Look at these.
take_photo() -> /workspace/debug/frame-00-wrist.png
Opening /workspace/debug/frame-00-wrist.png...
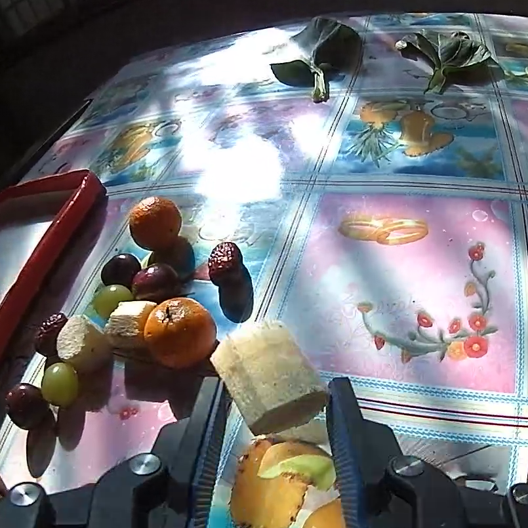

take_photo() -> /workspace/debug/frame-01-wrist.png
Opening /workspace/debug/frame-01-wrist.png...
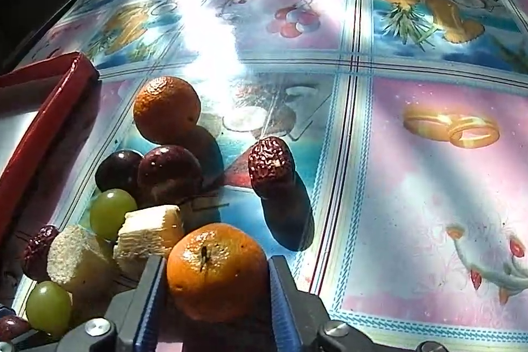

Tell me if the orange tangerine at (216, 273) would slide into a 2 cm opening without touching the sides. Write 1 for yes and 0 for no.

0

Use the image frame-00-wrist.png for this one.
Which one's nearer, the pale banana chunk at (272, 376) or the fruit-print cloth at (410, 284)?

the pale banana chunk

